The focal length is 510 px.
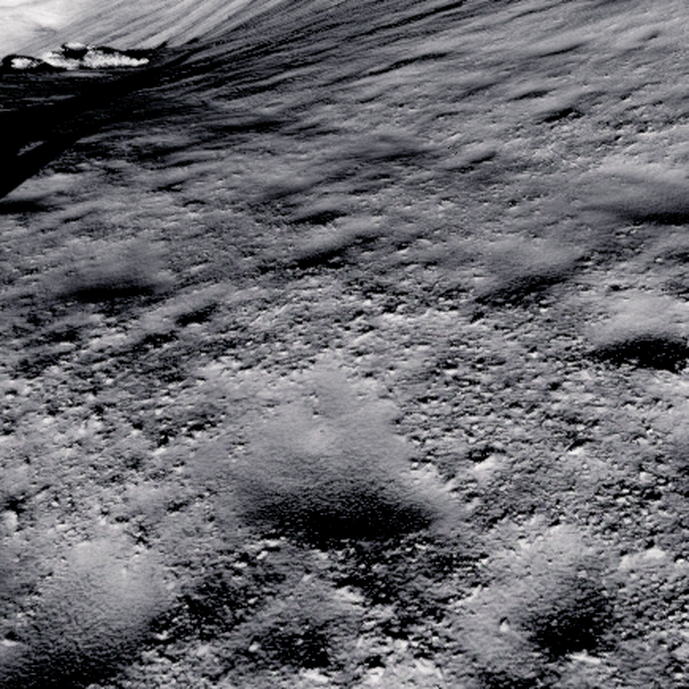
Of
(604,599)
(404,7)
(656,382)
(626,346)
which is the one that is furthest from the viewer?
(404,7)

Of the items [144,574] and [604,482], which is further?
[144,574]

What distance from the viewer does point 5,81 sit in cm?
2344

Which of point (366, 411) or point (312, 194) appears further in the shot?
point (312, 194)

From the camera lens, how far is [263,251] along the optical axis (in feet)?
19.4

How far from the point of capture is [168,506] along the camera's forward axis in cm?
355

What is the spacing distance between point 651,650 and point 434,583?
1087 mm

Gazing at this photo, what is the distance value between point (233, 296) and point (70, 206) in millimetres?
4785

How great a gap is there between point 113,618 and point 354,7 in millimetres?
22441

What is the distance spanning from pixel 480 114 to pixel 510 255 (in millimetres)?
4125

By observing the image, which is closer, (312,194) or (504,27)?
(312,194)

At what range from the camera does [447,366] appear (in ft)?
12.5

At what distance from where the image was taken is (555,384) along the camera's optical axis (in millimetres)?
3407

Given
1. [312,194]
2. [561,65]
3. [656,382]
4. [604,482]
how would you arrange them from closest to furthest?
[604,482] < [656,382] < [312,194] < [561,65]

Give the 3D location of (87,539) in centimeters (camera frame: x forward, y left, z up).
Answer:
(353, 167, -130)

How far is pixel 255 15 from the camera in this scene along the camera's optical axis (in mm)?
41986

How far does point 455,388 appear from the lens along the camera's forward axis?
3621mm

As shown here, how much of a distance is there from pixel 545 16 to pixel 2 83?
22091 mm

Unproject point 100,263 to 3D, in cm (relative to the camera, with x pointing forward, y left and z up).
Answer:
(670, 291, 96)

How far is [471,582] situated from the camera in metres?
2.61

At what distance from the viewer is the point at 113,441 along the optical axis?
13.7ft

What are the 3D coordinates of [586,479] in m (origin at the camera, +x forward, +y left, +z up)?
(2.84, -1.46, -0.81)

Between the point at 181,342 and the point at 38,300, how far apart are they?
2.40 meters
